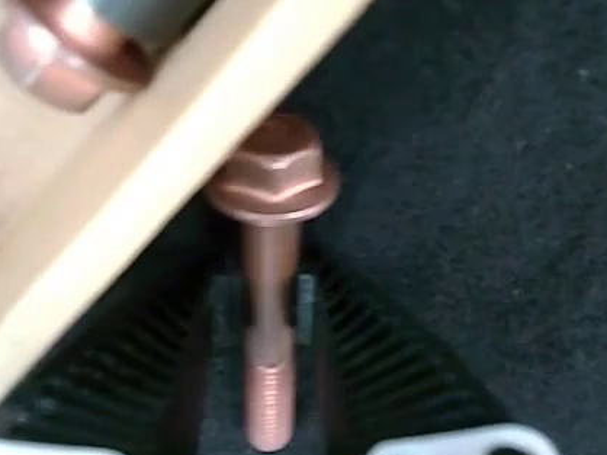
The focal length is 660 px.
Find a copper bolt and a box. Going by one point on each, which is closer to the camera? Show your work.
Copper bolt: pixel (60, 53), depth: about 7.7 cm
Box: pixel (5, 207), depth: about 10.9 cm
Depths: 7.7 < 10.9
Closer to the camera: copper bolt
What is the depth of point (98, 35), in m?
0.079
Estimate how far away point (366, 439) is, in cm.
7.7
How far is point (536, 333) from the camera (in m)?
0.130
